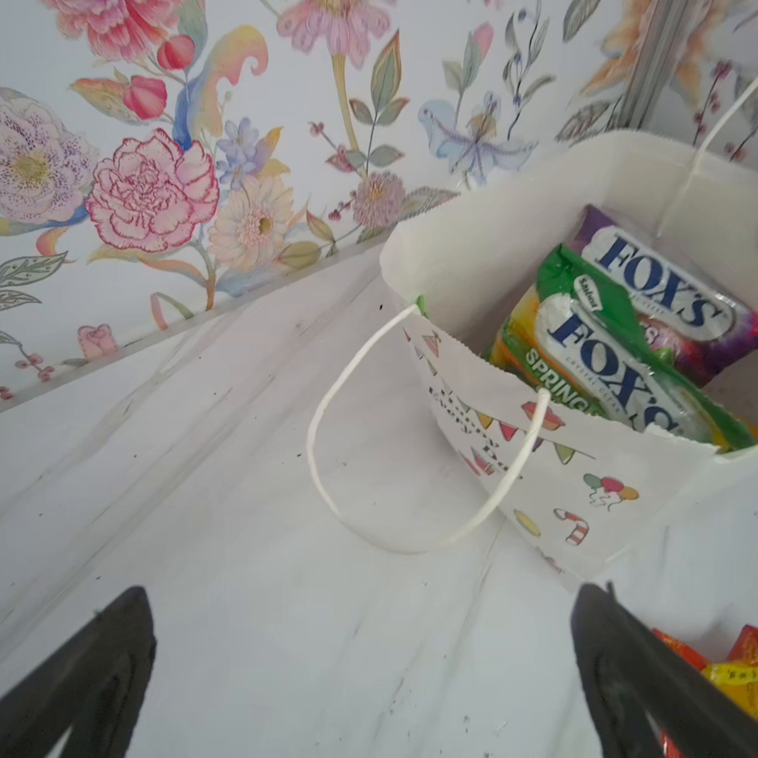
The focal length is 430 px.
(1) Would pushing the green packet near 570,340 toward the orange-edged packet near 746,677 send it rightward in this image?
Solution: yes
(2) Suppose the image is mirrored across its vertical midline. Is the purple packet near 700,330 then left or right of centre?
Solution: left
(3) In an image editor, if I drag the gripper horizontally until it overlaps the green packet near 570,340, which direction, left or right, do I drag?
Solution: right
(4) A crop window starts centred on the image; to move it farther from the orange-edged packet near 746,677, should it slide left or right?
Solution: left
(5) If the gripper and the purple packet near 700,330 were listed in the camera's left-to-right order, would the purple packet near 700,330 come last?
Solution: yes
